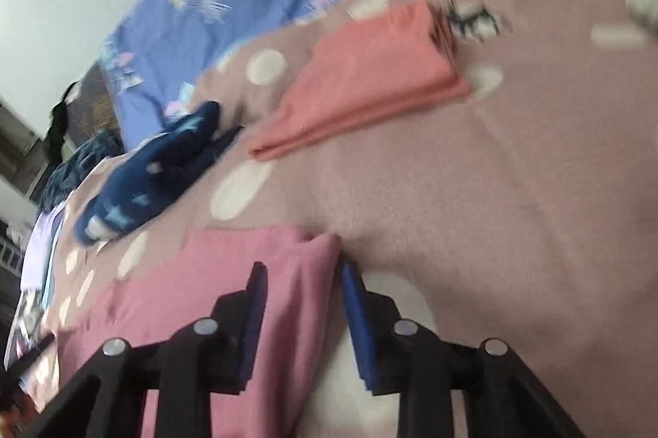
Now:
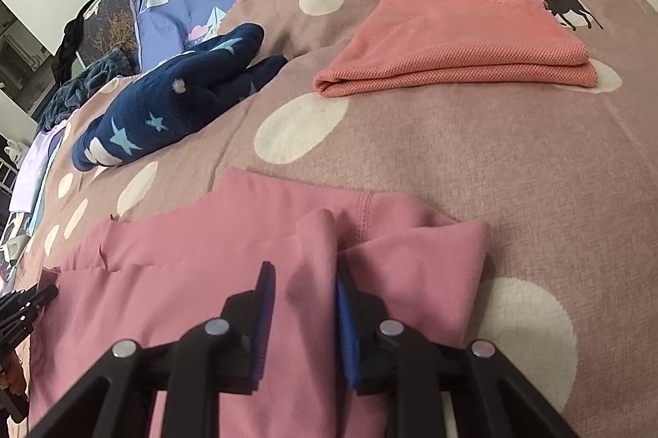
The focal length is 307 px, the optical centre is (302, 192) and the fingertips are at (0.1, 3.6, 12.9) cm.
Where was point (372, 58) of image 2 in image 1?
[293, 121]
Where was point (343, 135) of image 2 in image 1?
[268, 190]
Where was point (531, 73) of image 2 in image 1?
[409, 103]
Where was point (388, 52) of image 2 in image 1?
[305, 113]
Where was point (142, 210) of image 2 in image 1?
[138, 270]
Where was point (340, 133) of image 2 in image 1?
[266, 189]
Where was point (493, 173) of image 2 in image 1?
[362, 197]
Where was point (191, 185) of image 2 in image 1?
[171, 246]
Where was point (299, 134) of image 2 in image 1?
[239, 195]
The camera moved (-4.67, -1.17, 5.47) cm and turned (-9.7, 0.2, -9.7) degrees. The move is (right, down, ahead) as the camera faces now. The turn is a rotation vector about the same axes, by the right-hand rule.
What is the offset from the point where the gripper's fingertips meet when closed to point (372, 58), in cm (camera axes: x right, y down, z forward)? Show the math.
Same point in image 1: (293, 121)
Lens distortion: too large to triangulate
Estimated depth ≈ 19.2 cm
Right of the camera ≈ 4.9 cm
Down from the camera ≈ -9.2 cm
From the fingertips = (right, down, depth) − fingertips = (4.9, -9.2, 19.2) − (0.1, 3.6, 12.9) = (4.8, -12.8, 6.3) cm
Between the fingers? no
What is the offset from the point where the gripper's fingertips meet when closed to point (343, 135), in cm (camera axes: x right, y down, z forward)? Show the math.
Same point in image 1: (268, 190)
Lens distortion: small
Without the rotation = (268, 190) rotated by (9.7, -0.2, 9.7) degrees = (272, 132)
Shift in x = 272 − 343 = -71 px
Pixels from centre = 272 − 302 = -30 px
Depth = (focal length × move right − pixels from centre × move ahead) / shift = (307 × (-4.67) − (-30) × 5.47) / (-71) = (-1433.69 − (-164.1)) / (-71) = -1269.59 / (-71) = 17.9 cm
Right of the camera = (x − centre x) × depth / focal length = (343 − 302) × 17.9 / 307 = 2.4 cm
Down from the camera = (y − centre y) × depth / focal length = (135 − 192) × 17.9 / 307 = -3.3 cm
From the fingertips = (right, down, depth) − fingertips = (2.4, -3.3, 17.9) − (0.1, 3.6, 12.9) = (2.3, -6.9, 5.0) cm
Between the fingers? no
